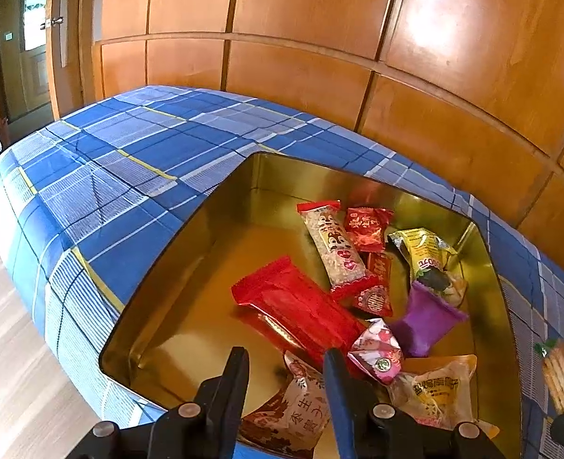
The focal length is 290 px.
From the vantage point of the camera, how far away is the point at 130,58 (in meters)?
0.829

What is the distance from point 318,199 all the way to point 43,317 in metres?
0.349

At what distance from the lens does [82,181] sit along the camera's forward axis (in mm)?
330

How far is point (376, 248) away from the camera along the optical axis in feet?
0.870

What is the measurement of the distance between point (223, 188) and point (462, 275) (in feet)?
0.912

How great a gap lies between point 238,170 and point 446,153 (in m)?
0.424

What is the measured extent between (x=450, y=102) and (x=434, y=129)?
66mm

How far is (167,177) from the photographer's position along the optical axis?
1.150ft

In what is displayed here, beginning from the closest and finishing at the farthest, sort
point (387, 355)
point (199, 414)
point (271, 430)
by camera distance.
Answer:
point (199, 414) → point (271, 430) → point (387, 355)

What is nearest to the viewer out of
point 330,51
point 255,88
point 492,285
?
point 492,285

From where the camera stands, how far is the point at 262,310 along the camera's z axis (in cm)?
19.6

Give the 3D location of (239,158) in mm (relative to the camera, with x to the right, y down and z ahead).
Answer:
(-60, -102, 404)

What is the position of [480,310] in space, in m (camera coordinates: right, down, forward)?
(0.197, 0.071, 0.228)

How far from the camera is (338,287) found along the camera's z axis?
21.9 centimetres

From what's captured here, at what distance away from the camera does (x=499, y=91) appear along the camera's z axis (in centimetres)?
36.4

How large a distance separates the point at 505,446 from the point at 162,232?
13.72 inches

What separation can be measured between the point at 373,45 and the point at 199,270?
20.51 inches

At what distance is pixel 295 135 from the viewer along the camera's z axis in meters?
0.497

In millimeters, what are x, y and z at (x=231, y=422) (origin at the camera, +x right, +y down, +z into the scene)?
(-16, 58, 72)

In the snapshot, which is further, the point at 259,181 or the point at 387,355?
the point at 259,181

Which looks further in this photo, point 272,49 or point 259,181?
point 272,49

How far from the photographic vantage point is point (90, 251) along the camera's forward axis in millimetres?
238
